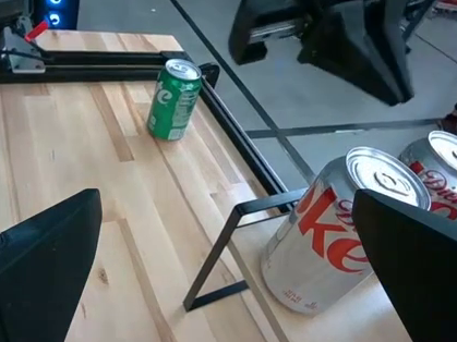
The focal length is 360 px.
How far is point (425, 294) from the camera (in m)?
0.08
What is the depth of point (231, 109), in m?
2.20
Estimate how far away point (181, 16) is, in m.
2.96
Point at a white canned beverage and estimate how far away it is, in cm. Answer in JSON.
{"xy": [315, 265], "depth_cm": 22.7}
